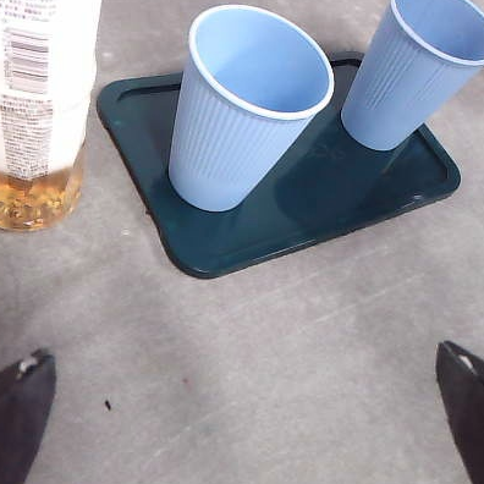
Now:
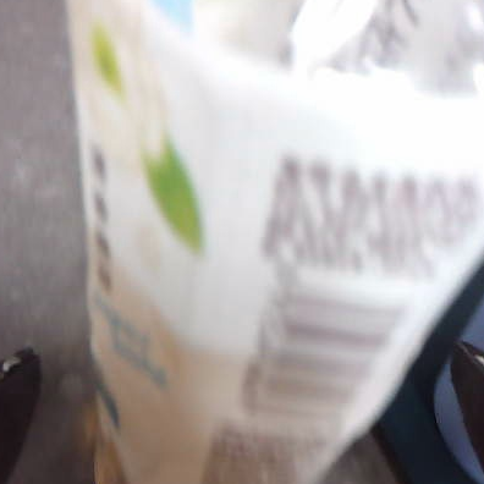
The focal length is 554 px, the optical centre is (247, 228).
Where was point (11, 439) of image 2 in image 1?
on the gripper
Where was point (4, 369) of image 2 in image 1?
on the gripper
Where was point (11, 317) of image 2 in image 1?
out of view
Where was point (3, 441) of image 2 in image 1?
on the gripper
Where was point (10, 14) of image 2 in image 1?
out of view
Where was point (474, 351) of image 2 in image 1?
on the gripper
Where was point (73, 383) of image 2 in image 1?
out of view
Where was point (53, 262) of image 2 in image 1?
out of view
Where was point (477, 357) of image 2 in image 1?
on the gripper
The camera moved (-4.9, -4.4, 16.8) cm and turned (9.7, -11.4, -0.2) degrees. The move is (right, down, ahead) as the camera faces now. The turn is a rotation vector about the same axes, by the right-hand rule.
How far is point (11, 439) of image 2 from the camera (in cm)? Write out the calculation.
Match in image 1: it moves with the camera, so can't triangulate
Depth by eye ≈ 11.0 cm
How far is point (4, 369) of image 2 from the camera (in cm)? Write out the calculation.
Match in image 1: it moves with the camera, so can't triangulate
Depth by eye ≈ 10.9 cm
